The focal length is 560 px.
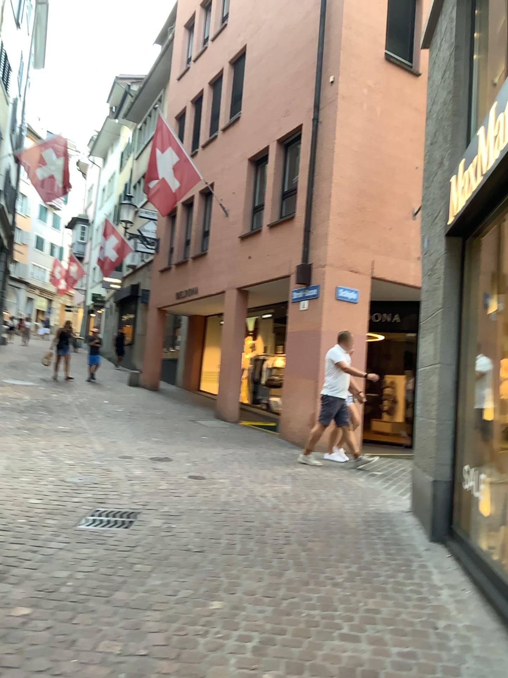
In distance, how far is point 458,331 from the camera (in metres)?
4.43

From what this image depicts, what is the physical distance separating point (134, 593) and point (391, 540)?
202 centimetres

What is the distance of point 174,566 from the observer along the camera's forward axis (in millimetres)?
3340

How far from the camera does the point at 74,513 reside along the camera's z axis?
422 centimetres

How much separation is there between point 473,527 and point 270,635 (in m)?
2.01

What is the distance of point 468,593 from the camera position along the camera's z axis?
3186mm

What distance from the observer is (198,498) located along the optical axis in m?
4.87

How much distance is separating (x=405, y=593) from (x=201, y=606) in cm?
116

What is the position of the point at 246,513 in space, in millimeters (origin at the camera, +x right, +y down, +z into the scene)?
(-56, 1458, 4520)

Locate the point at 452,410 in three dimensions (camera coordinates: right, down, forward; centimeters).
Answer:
(156, 62, 442)

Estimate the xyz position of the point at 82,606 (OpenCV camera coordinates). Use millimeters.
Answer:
(-842, 1352, 2779)

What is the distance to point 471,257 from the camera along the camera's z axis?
4.50 meters

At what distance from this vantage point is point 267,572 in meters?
3.36

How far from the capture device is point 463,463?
432 centimetres

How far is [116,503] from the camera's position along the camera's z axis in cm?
455
